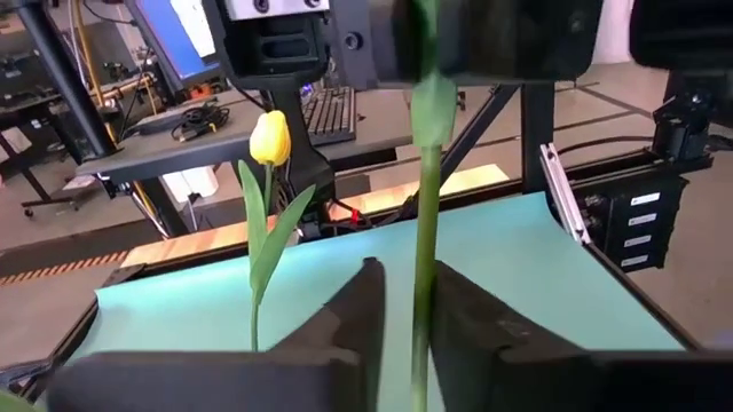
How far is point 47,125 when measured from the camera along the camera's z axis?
352.3 centimetres

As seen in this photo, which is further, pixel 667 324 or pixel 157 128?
pixel 157 128

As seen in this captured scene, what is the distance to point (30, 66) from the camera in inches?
123.48

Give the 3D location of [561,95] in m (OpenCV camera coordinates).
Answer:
(1.743, -1.035, 3.345)

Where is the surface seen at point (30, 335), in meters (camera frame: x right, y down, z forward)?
(-1.768, 0.659, 1.915)

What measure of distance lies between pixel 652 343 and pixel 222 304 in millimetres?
522

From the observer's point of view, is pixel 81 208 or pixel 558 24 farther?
pixel 81 208

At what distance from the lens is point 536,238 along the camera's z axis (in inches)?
20.67

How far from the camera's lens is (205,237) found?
73.6cm

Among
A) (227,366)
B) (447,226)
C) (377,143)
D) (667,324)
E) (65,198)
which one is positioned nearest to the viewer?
(227,366)

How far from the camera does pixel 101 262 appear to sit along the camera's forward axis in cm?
244.5

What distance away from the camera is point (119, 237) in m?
2.714

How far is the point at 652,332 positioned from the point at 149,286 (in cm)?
66.6

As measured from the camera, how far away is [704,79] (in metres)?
0.527

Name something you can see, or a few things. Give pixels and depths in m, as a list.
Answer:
- green stem (426, 218): 0.097 m

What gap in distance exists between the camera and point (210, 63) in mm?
842

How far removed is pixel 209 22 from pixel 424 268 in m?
0.119
